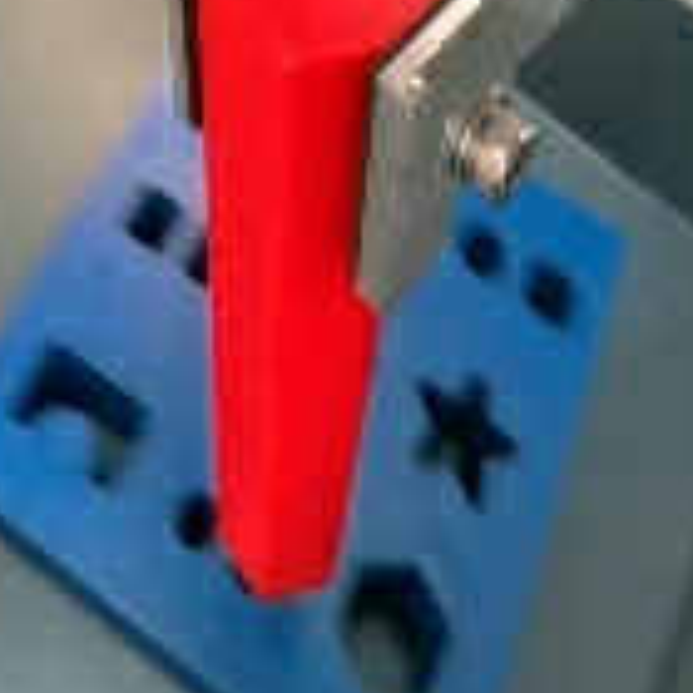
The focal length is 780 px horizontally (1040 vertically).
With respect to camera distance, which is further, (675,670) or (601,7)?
(601,7)

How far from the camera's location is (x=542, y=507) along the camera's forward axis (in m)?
0.325

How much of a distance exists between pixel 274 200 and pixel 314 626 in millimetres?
190

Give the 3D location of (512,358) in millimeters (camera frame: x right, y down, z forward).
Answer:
(72, 4, 347)

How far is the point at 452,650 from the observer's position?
11.75 inches

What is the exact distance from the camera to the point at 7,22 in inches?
17.15

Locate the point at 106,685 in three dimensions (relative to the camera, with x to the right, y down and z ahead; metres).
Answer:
(-0.101, 0.108, 0.320)

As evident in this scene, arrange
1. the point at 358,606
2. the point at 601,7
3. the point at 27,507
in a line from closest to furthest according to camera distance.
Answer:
the point at 27,507 → the point at 358,606 → the point at 601,7

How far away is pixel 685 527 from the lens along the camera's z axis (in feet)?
1.272

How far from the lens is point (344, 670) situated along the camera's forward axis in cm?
28.9

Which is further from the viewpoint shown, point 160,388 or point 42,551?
point 160,388

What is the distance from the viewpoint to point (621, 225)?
447 mm

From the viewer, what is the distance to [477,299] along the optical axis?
0.356 m

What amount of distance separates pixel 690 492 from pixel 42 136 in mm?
364

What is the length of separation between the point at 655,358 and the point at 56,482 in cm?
30.3

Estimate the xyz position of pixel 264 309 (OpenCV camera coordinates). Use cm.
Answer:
(-1.6, -0.5, 14.9)

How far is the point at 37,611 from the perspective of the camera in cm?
32.6

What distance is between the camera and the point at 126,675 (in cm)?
32.3

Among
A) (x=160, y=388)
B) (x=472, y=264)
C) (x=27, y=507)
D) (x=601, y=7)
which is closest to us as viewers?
(x=27, y=507)

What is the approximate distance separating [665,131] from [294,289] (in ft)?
1.158

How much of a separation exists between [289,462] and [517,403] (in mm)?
179

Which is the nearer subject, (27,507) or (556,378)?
(27,507)

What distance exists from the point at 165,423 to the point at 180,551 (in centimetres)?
4.1
